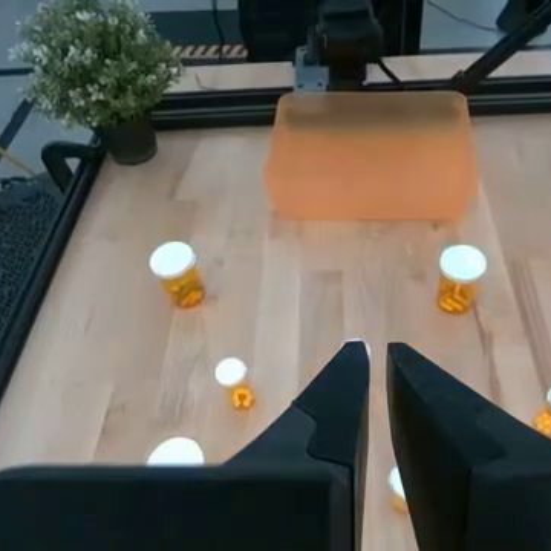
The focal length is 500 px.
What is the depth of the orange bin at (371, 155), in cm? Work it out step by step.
Real size ≈ 25.2 cm
Edges: (268, 156), (475, 156)
Size in the image = 475 - 268 = 207 px
Distance from the camera = focal length × real size / size in the image = 500 × 25.2 / 207 = 60.9 cm
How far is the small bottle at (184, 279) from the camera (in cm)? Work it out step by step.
Real size ≈ 7.4 cm
Edges: (162, 245), (198, 301)
Size in the image = √((198 - 162)² + (301 - 245)²) = 67 px
Distance from the camera = focal length × real size / size in the image = 500 × 7.4 / 67 = 55.2 cm
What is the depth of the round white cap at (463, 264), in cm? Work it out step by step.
Real size ≈ 4.5 cm
Edges: (440, 264), (485, 264)
Size in the image = 485 - 440 = 45 px
Distance from the camera = focal length × real size / size in the image = 500 × 4.5 / 45 = 50.0 cm
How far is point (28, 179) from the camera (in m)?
1.114
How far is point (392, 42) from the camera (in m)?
0.913
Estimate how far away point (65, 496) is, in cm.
3.5
